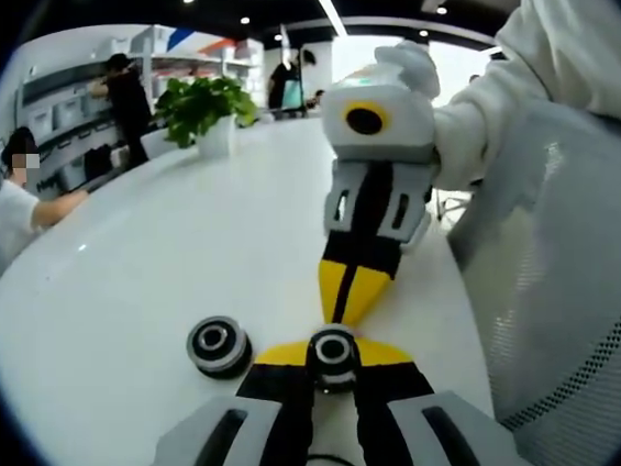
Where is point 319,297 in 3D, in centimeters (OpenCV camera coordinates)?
(0.7, 5.1, 17.9)

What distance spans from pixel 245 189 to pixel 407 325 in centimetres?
34.4

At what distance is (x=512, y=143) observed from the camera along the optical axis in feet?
0.522

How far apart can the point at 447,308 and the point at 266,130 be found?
4.172 feet

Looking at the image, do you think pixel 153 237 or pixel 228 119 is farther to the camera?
pixel 228 119

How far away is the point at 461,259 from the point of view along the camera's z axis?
21.7cm

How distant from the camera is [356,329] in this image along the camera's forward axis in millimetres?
150

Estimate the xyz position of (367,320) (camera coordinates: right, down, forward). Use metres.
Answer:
(0.040, 0.063, 0.155)

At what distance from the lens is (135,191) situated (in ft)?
1.676

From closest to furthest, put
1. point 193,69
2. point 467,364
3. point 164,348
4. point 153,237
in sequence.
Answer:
point 467,364 → point 164,348 → point 153,237 → point 193,69

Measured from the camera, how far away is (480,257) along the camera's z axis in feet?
0.636

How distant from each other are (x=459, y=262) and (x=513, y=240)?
0.231ft

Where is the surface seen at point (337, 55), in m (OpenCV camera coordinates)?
(0.513, -3.816, 3.933)

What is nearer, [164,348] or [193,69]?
[164,348]

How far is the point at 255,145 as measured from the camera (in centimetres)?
78.6

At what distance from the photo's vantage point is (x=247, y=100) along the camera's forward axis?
2.178 ft

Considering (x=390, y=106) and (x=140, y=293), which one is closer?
(x=390, y=106)

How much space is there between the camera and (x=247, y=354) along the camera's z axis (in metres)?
0.130

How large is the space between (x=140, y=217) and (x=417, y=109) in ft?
1.491

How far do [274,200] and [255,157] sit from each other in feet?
1.076

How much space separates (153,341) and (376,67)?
258 mm

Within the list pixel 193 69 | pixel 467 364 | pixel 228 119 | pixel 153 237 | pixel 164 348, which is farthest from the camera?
pixel 193 69

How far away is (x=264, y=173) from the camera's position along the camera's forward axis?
476 millimetres
